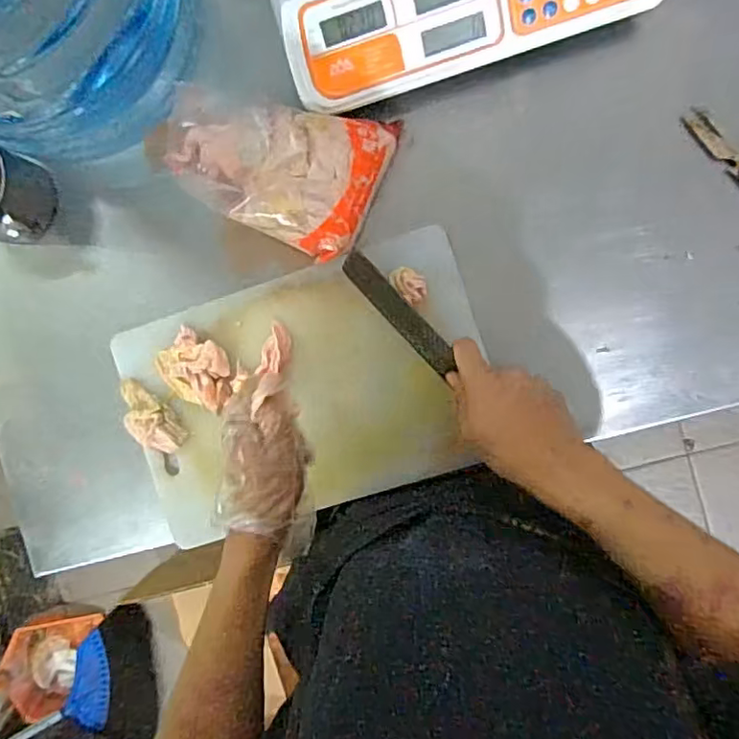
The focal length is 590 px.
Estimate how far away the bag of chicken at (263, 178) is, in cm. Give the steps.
Edge pixels: (154, 144), (383, 179)
Actual span ≈ 21.1 cm
Span in pixels = √((383 - 154)² + (179 - 144)²) = 232 px
Depth = focal length · actual span / span in pixels = 590 · 21.1 / 232 = 53.7 cm
